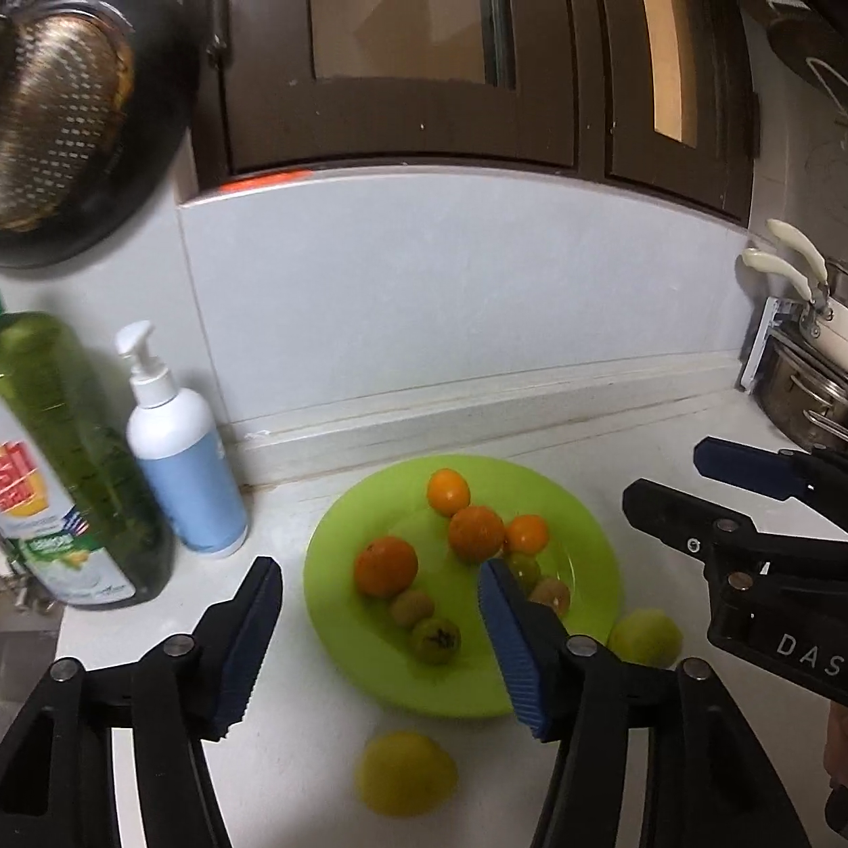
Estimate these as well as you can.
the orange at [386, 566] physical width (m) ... 0.041
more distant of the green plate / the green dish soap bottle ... green plate
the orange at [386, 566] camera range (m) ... 0.253
